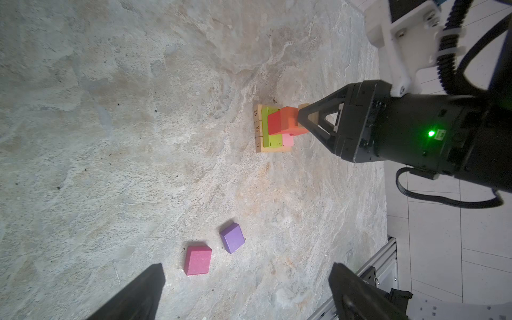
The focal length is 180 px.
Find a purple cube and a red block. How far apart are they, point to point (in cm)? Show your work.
Purple cube: pixel (232, 236), depth ≈ 26.7 cm
Red block: pixel (198, 258), depth ≈ 23.6 cm
Difference across the image ≈ 4.5 cm
Depth difference = 26.7 − 23.6 = 3.1 cm
Total distance = √(difference across the image² + depth difference²) = √(4.5² + 3.1²) = 5.5 cm
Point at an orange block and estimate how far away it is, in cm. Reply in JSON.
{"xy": [283, 123], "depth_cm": 26.4}
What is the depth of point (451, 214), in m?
0.556
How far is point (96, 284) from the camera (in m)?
0.188
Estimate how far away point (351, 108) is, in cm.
17.7
